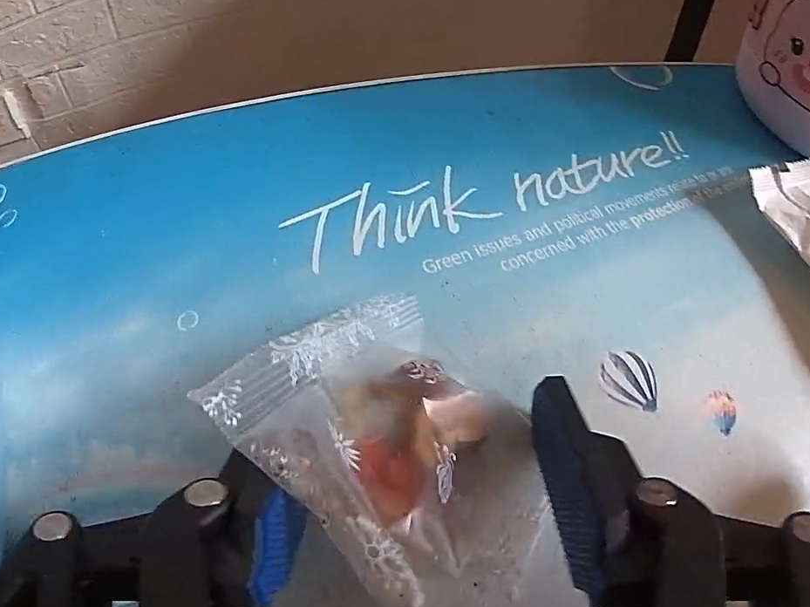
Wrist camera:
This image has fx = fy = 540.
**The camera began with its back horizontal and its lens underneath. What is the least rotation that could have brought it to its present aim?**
approx. 34°

